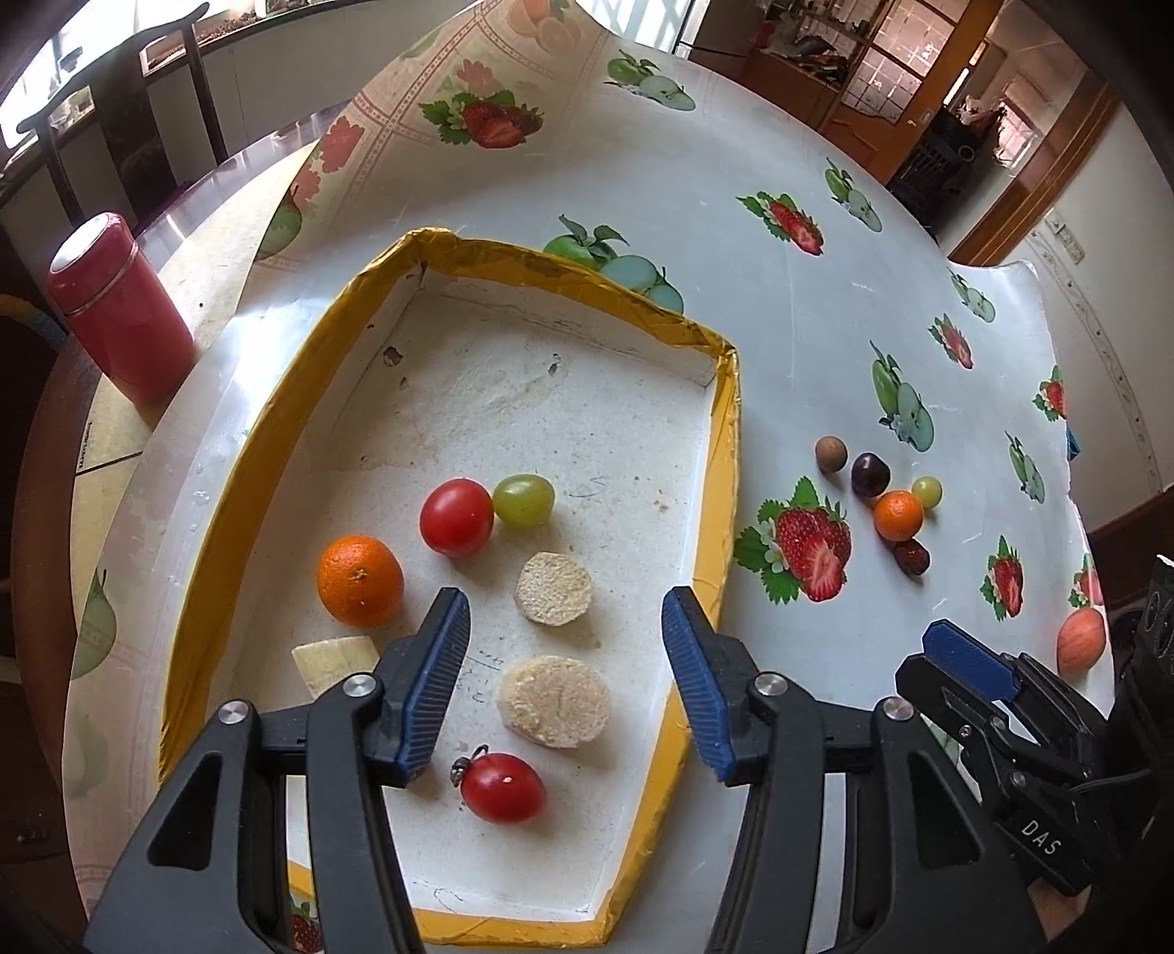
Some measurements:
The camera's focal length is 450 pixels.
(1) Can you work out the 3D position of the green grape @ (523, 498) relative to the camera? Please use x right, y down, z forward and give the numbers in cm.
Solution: [-1.7, 0.7, 18.8]
